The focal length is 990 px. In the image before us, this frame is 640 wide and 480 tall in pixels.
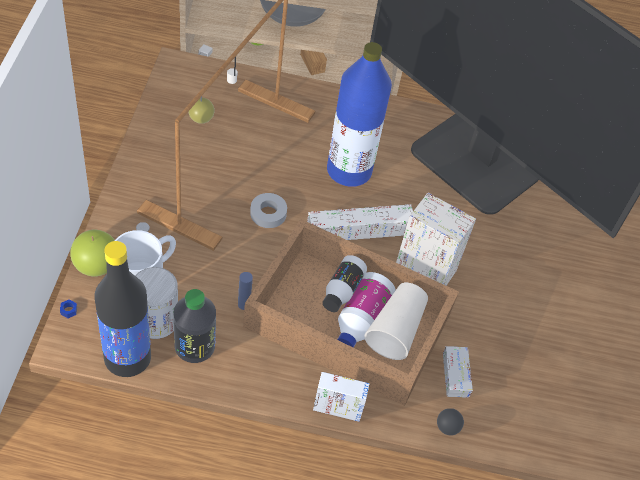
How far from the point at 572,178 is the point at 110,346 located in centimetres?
84.8

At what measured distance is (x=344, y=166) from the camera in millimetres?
1822

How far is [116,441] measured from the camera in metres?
2.16

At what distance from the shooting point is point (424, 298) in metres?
1.63

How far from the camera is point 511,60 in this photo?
5.590ft

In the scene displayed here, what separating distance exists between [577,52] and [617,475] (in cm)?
68.0

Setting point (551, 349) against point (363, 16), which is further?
point (363, 16)

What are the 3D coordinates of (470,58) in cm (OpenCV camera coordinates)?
(27.2, -32.8, 177.8)

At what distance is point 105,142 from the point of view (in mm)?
2654

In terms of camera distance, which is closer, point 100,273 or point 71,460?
point 100,273

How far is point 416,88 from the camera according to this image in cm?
289.6

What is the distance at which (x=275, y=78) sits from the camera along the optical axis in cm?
201.2

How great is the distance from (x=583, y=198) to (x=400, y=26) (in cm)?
47.5

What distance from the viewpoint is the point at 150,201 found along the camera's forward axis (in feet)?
5.89

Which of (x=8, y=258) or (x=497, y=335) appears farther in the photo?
(x=8, y=258)

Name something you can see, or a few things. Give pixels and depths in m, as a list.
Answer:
- bottle [359,118]: 1.714 m

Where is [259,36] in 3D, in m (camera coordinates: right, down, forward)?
(-0.166, -0.560, 2.711)

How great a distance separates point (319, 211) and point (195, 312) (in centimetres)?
35.2
